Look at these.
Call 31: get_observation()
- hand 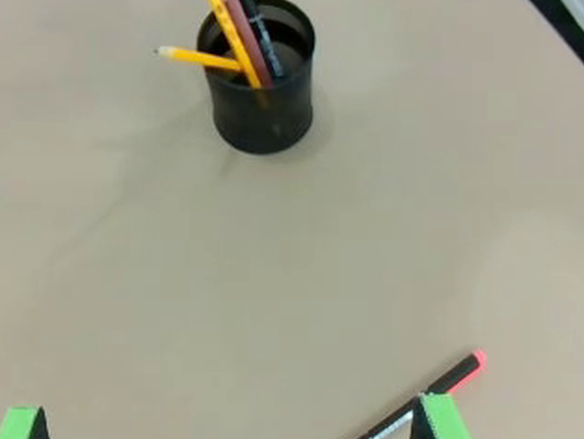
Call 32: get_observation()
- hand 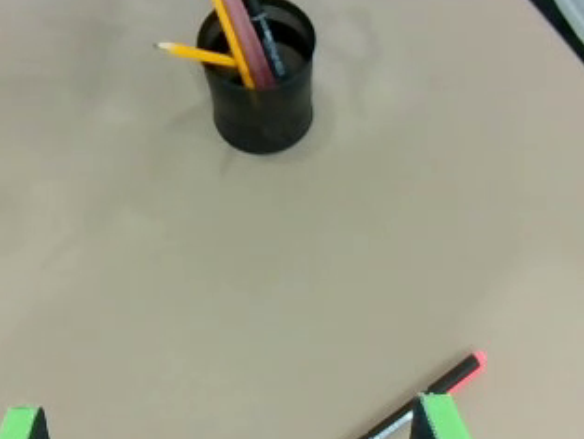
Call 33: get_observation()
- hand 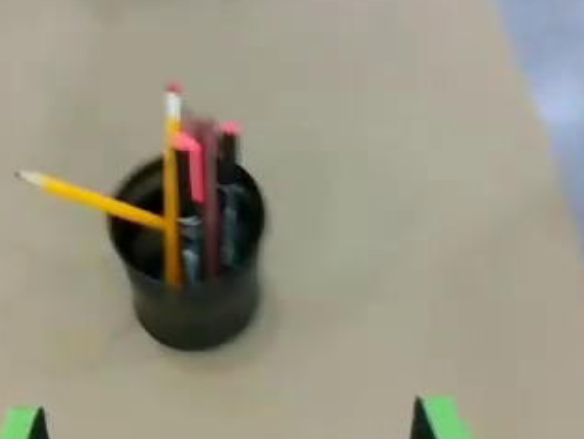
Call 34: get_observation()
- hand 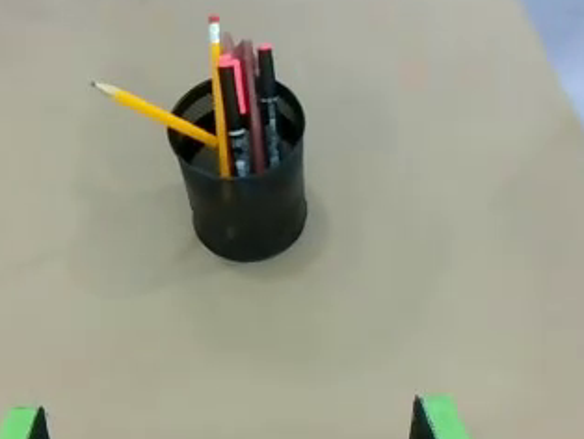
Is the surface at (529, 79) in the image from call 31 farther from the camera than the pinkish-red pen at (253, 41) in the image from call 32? Yes.
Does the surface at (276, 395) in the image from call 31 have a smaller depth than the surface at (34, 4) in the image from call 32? Yes.
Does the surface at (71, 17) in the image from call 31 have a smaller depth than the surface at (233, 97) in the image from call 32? No.
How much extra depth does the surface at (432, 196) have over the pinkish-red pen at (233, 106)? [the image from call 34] About 3.0 in.
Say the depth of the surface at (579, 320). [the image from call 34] About 16.8 in.
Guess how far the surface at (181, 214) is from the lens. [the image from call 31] About 20.3 in.
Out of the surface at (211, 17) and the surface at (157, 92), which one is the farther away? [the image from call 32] The surface at (157, 92).
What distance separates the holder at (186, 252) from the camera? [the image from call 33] About 14.5 in.
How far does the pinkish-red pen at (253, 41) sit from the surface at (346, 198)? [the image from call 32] About 5.4 in.
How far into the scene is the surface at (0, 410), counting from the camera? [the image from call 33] About 14.8 in.
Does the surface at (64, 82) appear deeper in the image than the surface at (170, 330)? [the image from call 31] Yes.
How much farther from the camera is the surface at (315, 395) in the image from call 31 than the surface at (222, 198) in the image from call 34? 2.6 in.
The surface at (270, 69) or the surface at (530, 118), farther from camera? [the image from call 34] The surface at (530, 118).
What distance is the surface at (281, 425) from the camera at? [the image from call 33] About 15.3 in.
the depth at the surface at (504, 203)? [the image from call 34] About 18.8 in.
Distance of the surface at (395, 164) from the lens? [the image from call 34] About 19.6 in.
